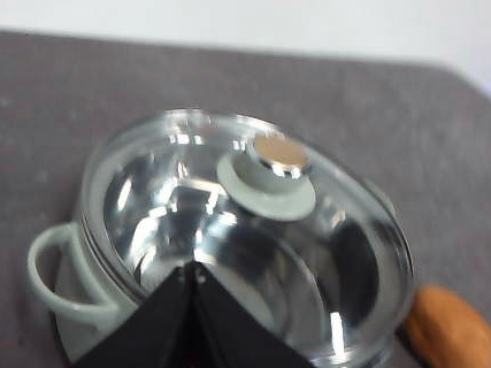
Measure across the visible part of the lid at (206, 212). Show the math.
True size ≈ 23.6 cm
Edge pixels: (86, 168), (411, 289)
Apparent size = √((411 − 86)² + (289 − 168)²) = 347 px
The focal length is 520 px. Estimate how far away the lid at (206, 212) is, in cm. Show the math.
Distance from the camera = focal length × true size / apparent size = 520 × 23.6 / 347 = 35.4 cm
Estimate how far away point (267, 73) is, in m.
0.894
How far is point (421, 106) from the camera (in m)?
0.951
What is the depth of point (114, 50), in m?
0.809
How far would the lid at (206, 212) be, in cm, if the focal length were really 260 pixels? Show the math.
Distance from the camera = focal length × true size / apparent size = 260 × 23.6 / 347 = 17.7 cm
